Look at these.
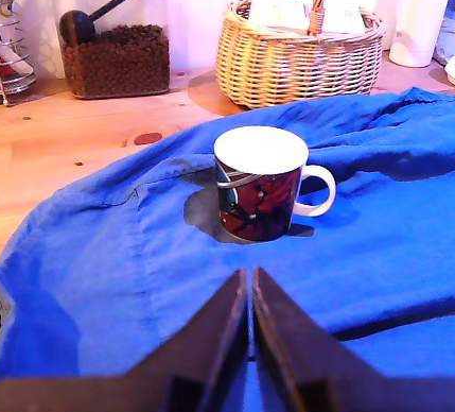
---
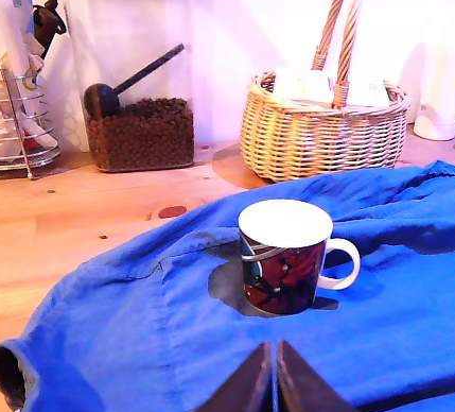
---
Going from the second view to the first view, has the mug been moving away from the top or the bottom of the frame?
the bottom

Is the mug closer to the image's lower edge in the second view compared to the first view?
yes

